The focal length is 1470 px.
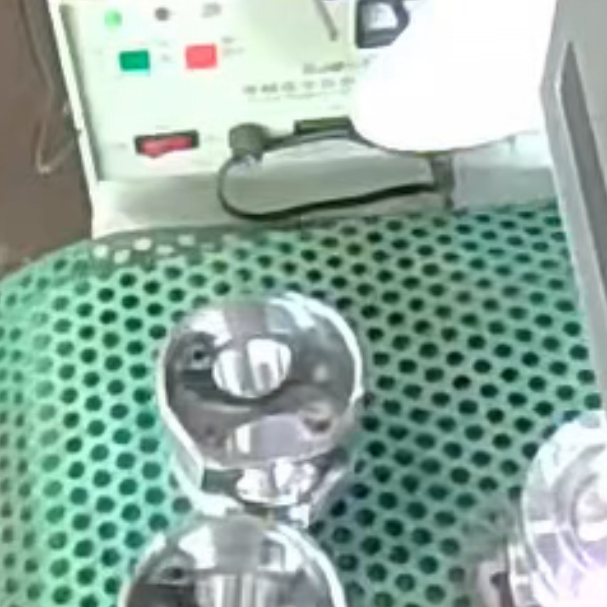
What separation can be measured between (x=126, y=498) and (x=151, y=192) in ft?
0.533

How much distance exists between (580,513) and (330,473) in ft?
0.345

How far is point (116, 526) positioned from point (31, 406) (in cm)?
6.9

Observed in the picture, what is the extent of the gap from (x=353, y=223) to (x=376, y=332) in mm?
60

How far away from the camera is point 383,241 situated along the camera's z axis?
685 millimetres

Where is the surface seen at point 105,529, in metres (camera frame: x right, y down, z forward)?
(-0.082, 0.093, 0.613)

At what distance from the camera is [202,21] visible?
24.65 inches

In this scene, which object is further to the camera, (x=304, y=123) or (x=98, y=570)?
(x=304, y=123)

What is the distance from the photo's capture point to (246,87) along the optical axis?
2.173 ft

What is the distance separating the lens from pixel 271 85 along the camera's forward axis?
0.664 m

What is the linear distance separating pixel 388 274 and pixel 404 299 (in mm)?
15

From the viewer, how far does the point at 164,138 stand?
0.694 m

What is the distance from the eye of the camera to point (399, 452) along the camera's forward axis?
628 mm

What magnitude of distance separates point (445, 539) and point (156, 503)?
0.391 feet

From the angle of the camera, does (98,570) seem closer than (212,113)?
Yes

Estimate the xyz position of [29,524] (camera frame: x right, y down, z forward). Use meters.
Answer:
(-0.116, 0.093, 0.623)

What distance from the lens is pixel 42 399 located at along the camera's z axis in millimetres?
640

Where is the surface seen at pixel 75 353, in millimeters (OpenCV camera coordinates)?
(-101, 22, 650)

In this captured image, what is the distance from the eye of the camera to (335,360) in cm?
59.8

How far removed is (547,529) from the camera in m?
0.525
